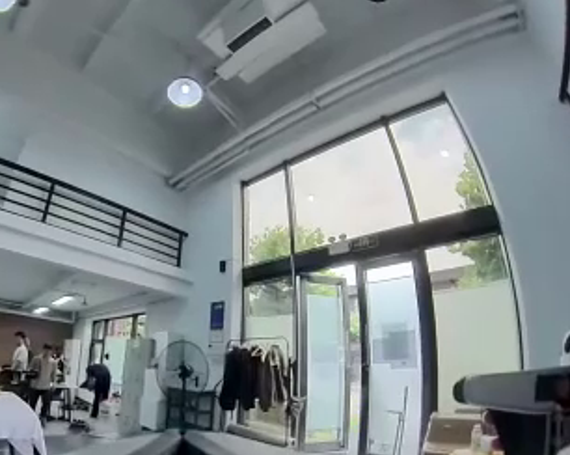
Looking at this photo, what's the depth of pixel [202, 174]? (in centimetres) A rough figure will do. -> 532 centimetres.
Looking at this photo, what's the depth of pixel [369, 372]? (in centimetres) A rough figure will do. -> 325 centimetres.
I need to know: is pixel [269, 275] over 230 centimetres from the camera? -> Yep.
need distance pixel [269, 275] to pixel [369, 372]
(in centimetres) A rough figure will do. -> 197 centimetres.
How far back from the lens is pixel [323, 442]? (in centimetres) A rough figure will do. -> 305 centimetres.
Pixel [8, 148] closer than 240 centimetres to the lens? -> Nope.
